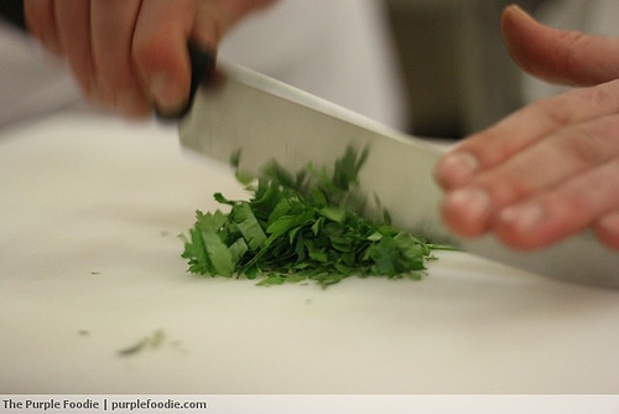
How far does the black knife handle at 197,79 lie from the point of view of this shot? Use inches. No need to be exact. approximately 19 inches
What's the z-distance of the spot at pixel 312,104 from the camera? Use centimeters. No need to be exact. approximately 46 centimeters
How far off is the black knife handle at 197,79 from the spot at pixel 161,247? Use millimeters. approximately 72 millimeters
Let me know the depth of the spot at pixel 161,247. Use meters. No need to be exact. approximately 0.48 meters
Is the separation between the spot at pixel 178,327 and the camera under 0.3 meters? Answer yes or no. no
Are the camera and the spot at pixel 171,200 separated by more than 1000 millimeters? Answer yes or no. no
